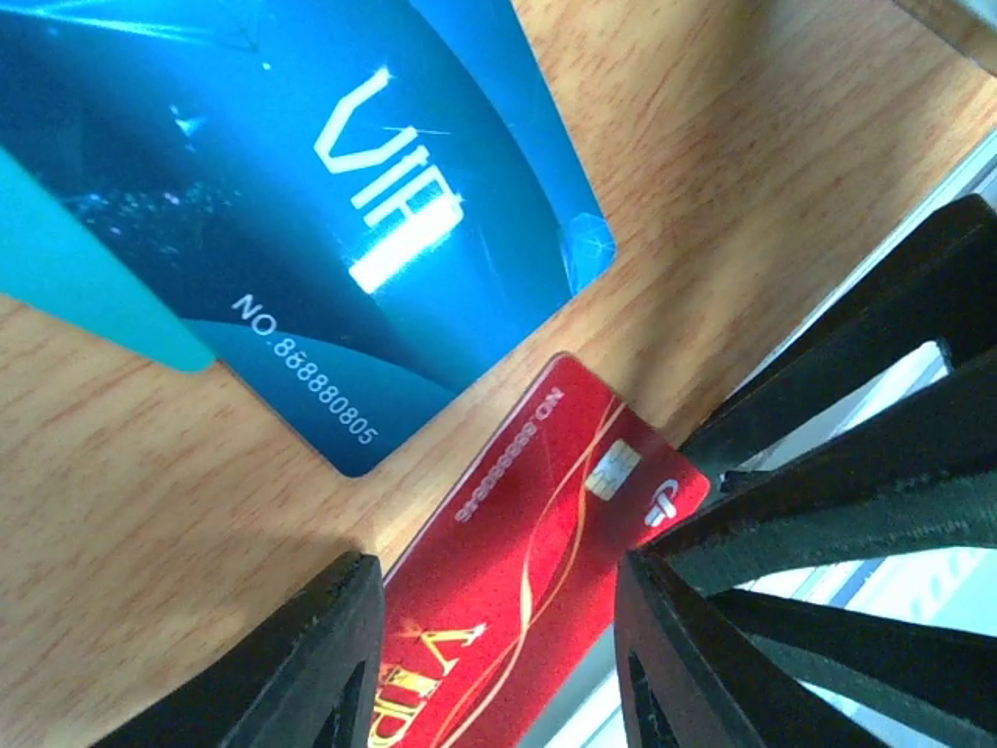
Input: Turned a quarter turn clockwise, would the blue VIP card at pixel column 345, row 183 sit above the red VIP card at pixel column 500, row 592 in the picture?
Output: Yes.
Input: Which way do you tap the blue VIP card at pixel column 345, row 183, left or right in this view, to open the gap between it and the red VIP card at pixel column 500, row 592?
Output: Left.
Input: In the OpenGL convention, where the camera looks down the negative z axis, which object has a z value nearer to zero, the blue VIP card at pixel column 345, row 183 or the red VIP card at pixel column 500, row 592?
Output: The blue VIP card.
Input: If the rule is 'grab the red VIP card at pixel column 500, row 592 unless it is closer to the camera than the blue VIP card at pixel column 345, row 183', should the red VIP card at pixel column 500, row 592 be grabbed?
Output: Yes.
